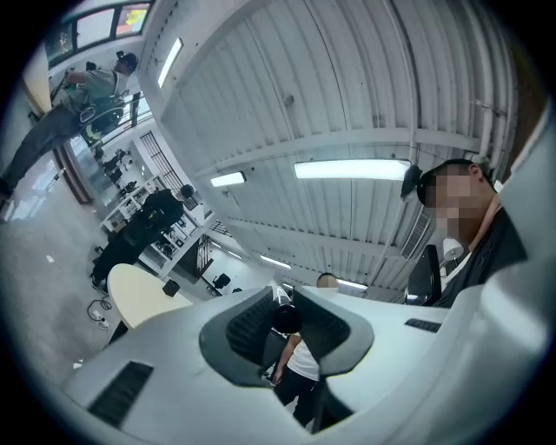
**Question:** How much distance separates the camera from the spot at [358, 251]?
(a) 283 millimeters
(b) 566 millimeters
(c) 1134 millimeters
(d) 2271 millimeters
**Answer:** d

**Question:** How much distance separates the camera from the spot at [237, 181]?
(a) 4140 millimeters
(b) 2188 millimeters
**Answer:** b

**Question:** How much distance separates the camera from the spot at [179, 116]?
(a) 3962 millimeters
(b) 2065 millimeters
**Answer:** b

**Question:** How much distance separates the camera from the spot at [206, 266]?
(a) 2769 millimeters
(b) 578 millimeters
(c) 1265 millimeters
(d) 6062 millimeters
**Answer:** d

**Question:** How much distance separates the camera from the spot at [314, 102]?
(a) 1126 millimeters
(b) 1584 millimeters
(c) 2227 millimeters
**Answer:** a

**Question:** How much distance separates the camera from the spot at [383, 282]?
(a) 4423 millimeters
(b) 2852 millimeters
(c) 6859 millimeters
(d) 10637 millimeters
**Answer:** b

